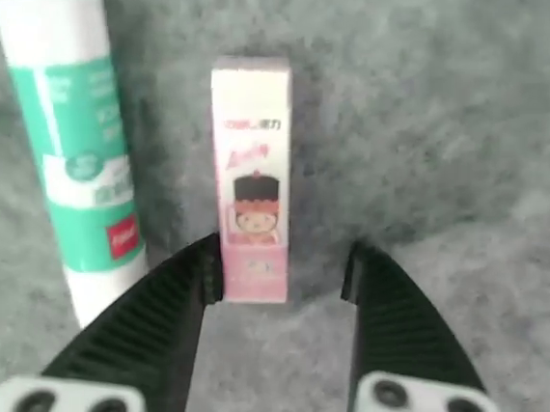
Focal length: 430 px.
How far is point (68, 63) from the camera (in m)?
0.089
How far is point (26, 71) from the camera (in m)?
0.088
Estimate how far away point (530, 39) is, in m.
0.097
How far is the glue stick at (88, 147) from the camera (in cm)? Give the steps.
Real size ≈ 2.0 cm
Edge pixels: (35, 162), (123, 138)
Size in the image = √((123 − 35)² + (162 − 138)²) = 91 px
Distance = focal length × real size / size in the image = 430 × 2.0 / 91 = 9.5 cm
